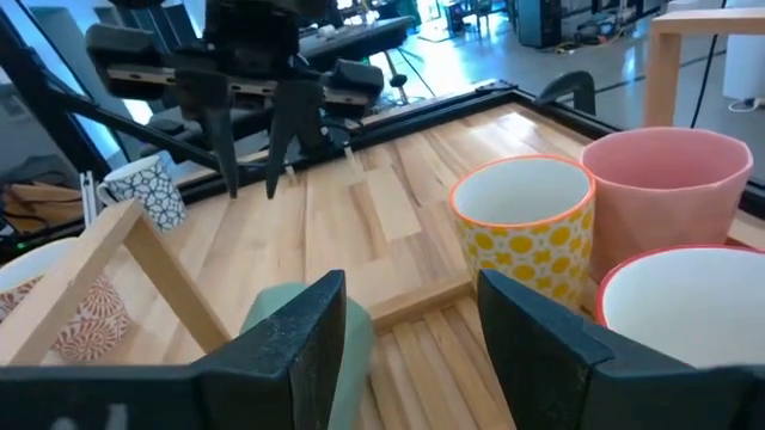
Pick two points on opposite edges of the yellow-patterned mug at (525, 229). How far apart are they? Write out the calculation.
Actual span ≈ 7.7 cm
Edge pixels: (456, 225), (592, 234)
Span in pixels = sqrt((592 - 456)^2 + (234 - 225)^2) = 136 px
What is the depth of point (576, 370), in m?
0.063
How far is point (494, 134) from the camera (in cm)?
59.7
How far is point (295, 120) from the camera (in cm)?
26.3
